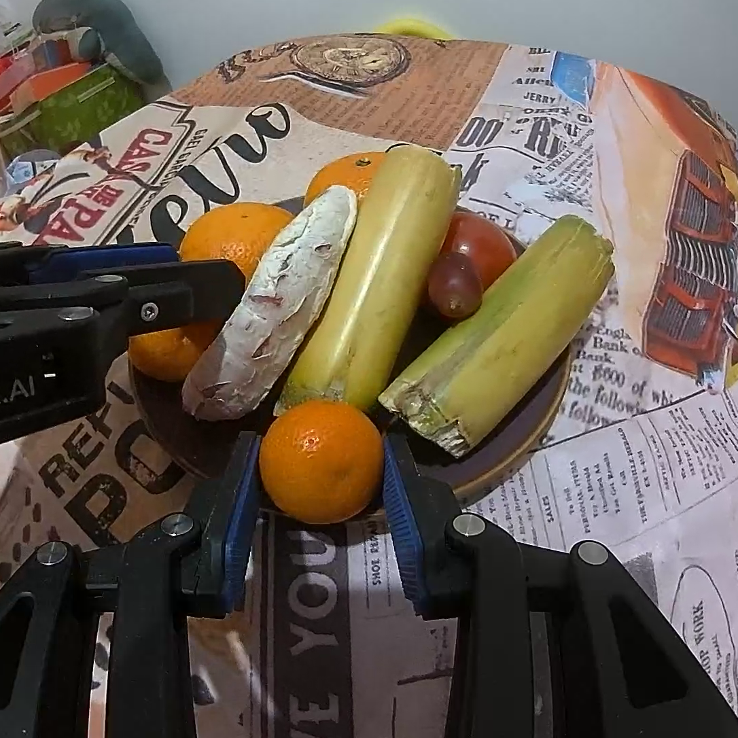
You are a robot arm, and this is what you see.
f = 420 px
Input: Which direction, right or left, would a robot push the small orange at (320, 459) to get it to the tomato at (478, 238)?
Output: Right
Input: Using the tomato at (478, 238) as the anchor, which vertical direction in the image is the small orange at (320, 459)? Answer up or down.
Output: Down
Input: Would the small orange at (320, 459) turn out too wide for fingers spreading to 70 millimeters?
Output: No
